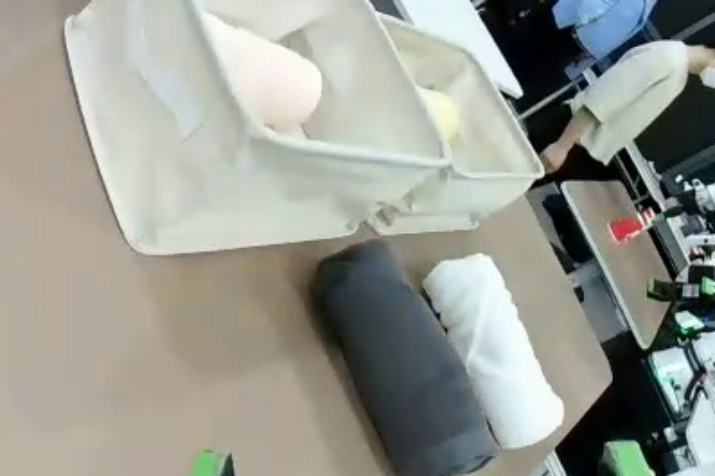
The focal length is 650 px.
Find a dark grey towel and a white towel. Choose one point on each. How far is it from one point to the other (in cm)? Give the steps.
Dark grey towel: at (417, 397), depth ≈ 50.3 cm
White towel: at (469, 295), depth ≈ 66.6 cm
Gap in the image plane ≈ 9.5 cm
Depth gap = 66.6 - 50.3 = 16.3 cm
Straight-line distance = √(gap in the image plane² + depth gap²) = √(9.5² + 16.3²) = 18.9 cm
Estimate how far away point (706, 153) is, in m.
3.873
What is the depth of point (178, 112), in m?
0.394
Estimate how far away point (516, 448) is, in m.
0.719
